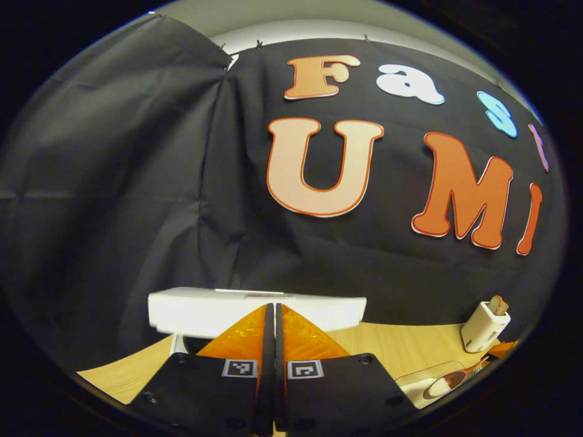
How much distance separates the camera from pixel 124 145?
375mm

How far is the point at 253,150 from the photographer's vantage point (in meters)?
0.642

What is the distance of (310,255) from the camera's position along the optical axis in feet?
1.848

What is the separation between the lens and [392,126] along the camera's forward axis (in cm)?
43.4

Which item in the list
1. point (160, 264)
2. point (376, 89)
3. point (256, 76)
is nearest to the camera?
point (376, 89)

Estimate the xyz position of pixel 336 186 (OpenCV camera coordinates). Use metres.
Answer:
(0.123, -0.097, 0.509)

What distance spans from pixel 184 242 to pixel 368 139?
2.278 ft

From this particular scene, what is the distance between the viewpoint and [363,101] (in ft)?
1.516

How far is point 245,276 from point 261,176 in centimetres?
43.3

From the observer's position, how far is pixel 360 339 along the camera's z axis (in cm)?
51.1

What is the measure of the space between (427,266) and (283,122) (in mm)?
675

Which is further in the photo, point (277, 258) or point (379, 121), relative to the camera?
point (277, 258)

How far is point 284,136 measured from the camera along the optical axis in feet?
1.859

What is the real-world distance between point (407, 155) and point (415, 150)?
0.032m

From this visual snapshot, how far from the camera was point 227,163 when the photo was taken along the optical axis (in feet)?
2.218

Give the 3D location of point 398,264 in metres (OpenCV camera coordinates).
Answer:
(0.309, 0.145, 0.481)

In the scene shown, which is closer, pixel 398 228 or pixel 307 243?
pixel 398 228
